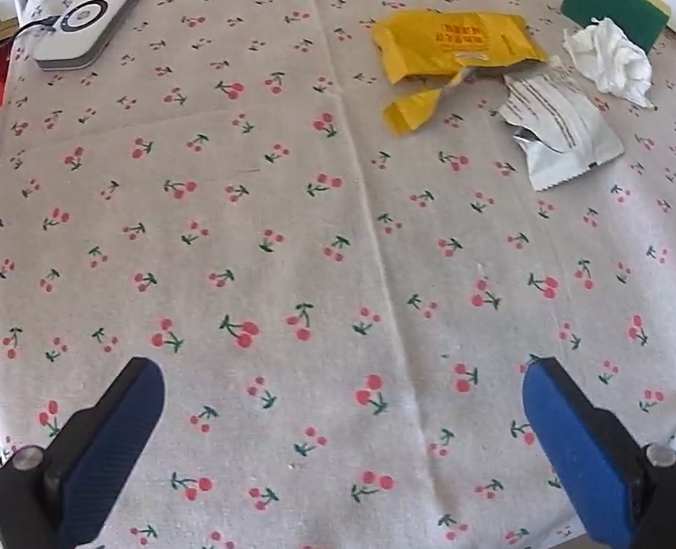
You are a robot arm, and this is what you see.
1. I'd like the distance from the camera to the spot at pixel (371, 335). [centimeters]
20.3 cm.
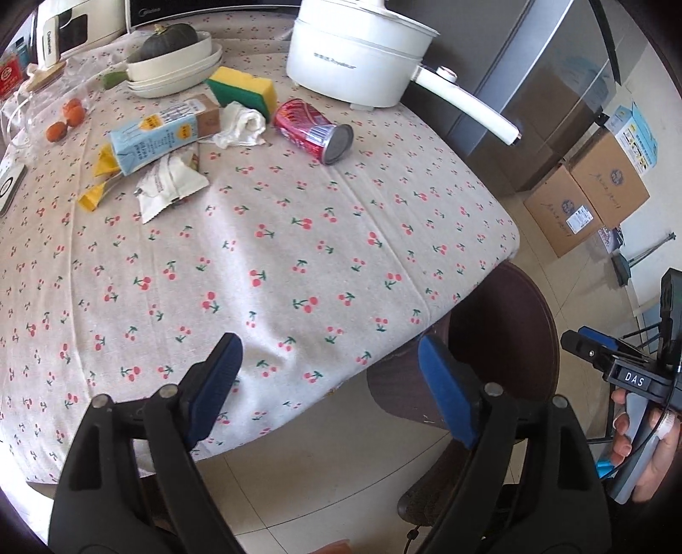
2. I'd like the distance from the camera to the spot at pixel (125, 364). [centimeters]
14.6 cm.
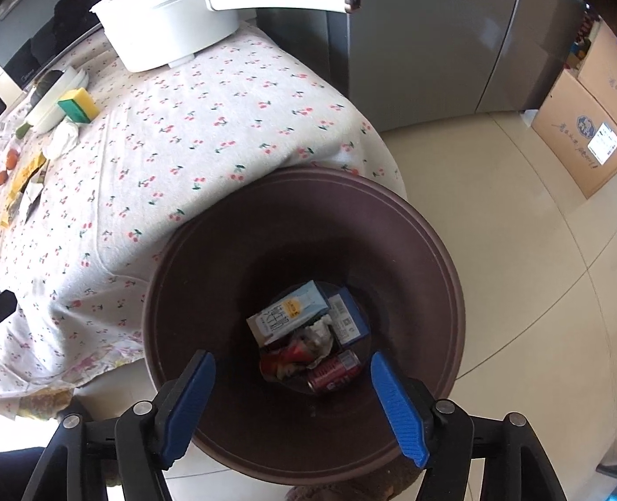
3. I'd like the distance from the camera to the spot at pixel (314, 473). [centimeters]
14.5 cm.
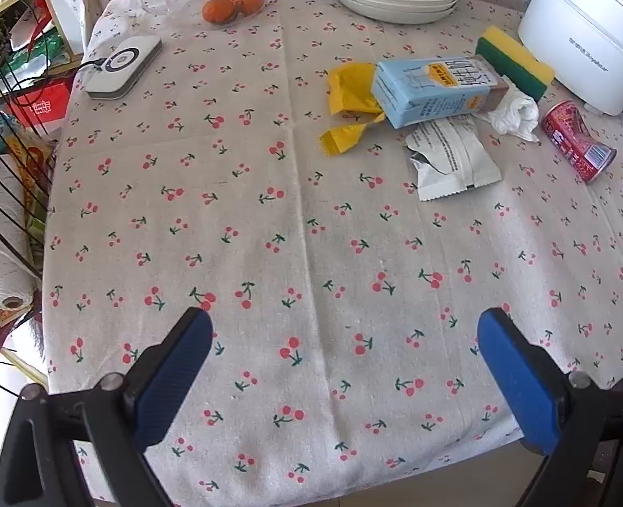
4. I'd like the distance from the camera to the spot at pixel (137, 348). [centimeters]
19.1 cm.
